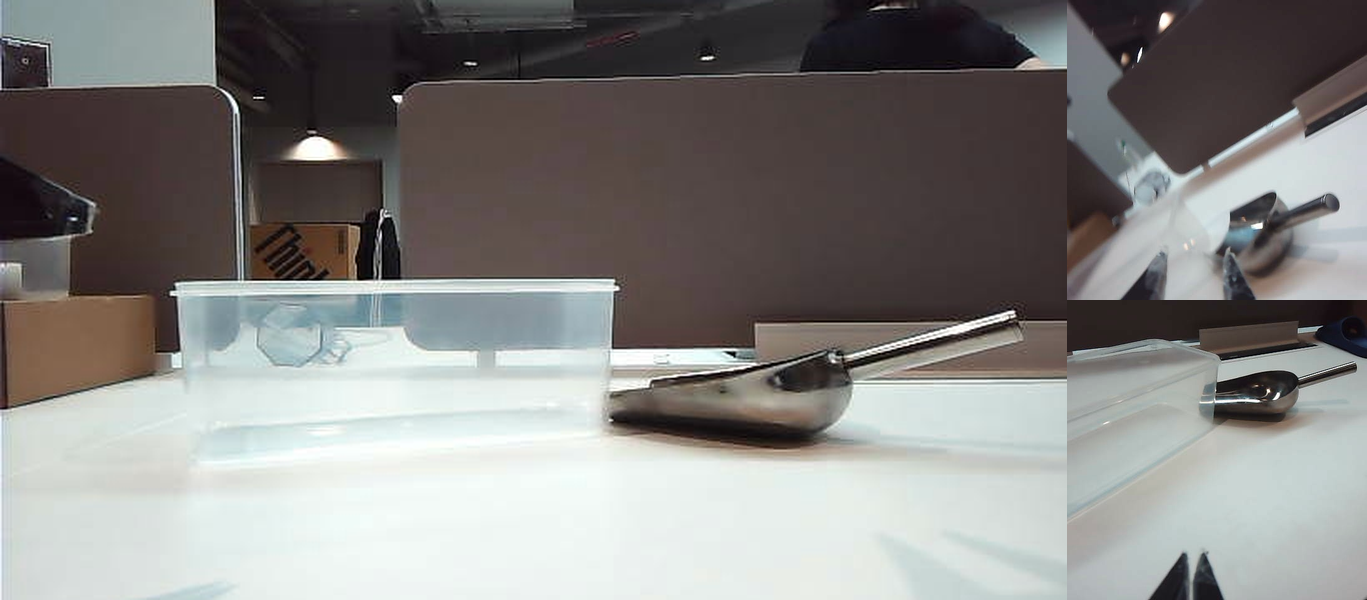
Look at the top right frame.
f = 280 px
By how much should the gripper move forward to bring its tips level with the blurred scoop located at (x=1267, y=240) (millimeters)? 176mm.
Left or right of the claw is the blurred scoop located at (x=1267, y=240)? Right.
